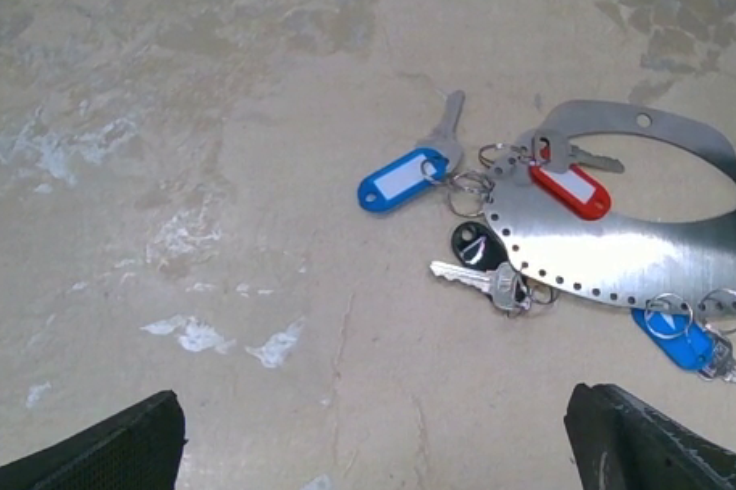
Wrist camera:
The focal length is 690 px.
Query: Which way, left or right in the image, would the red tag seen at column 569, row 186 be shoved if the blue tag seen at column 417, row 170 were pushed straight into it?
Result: Right
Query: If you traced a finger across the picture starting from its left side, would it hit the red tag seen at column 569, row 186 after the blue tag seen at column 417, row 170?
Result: Yes
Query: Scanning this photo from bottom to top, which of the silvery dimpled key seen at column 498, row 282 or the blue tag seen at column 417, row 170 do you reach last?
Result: The blue tag
